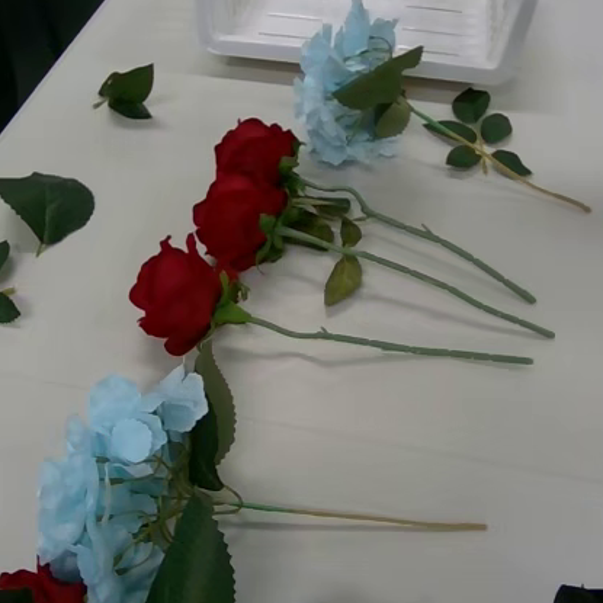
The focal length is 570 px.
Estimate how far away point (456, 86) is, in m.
0.668
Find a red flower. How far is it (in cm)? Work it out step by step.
Location: (255, 150)
Endpoints: (219, 144), (289, 156)
Span in pixels = sqrt((289 - 219)**2 + (156 - 144)**2) = 71 px
Actual span ~ 6.4 cm
Depth = focal length * actual span / span in pixels = 570 * 6.4 / 71 = 51.4 cm
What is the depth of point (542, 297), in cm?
49.2
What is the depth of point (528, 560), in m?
0.369
